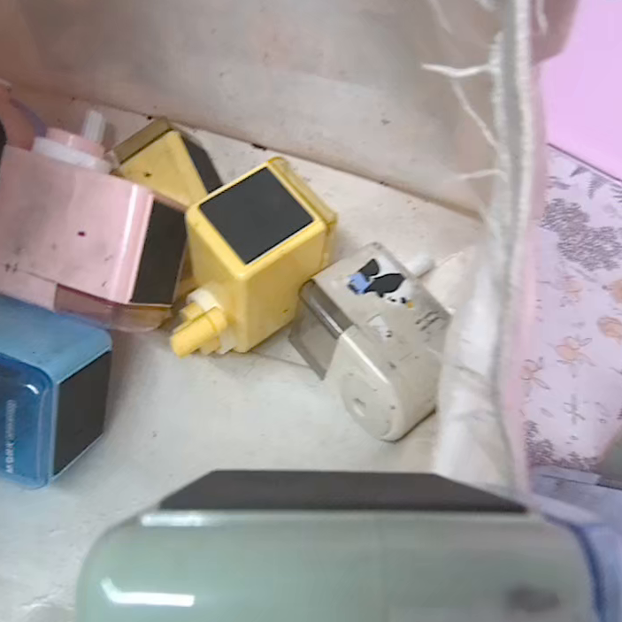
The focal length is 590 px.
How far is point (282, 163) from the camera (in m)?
0.295
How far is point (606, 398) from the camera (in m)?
0.360
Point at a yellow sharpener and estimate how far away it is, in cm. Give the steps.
Pixel: (262, 227)
Opposite edges: (188, 251), (323, 268)
Size in pixels = √((323 - 188)² + (268 - 251)²) = 136 px
Actual size ≈ 6.6 cm
Depth = focal length × actual size / size in pixels = 590 × 6.6 / 136 = 28.6 cm
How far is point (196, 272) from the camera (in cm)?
29.7
